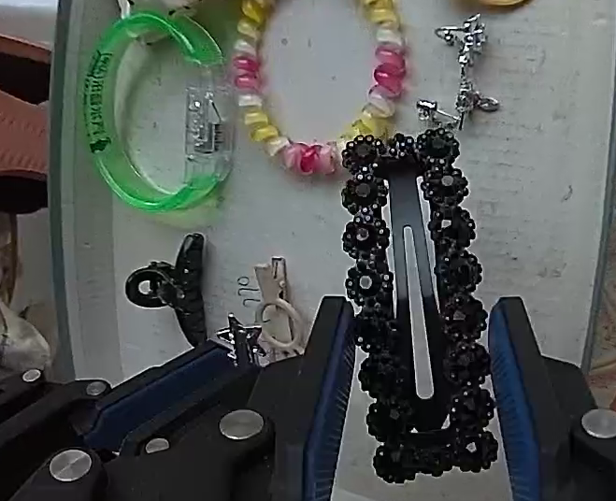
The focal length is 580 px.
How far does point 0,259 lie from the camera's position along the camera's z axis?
0.543 metres

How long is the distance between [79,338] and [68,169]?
77 mm

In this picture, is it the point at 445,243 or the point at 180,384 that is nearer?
the point at 445,243

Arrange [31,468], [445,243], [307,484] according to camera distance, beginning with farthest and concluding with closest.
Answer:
[31,468] > [445,243] > [307,484]

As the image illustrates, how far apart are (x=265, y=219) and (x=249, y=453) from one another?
0.441 feet

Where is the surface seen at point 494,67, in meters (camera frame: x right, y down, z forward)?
(0.053, -0.053, 0.154)

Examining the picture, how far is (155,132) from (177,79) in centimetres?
2.5

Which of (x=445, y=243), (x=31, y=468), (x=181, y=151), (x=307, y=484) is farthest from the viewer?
(x=181, y=151)

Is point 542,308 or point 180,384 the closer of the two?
point 542,308

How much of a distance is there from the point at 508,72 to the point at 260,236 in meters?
0.104

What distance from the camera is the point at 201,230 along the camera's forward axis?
22.5cm

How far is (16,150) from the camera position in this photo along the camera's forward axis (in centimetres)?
46.6

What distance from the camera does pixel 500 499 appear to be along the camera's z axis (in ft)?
0.590

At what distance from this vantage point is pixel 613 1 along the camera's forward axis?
13.1 centimetres

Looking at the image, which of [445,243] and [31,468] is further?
[31,468]

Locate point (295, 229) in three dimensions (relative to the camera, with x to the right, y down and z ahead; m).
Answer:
(-0.004, -0.007, 0.200)

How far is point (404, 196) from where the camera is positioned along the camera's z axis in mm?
125

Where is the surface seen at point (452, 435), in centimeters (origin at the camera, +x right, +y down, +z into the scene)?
(3.0, 4.1, 11.7)

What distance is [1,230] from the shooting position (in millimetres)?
543

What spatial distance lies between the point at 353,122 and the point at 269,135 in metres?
0.029

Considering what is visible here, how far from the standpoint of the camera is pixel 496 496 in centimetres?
18.1

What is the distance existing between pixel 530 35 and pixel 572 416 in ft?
0.371

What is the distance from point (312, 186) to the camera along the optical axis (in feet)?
0.632
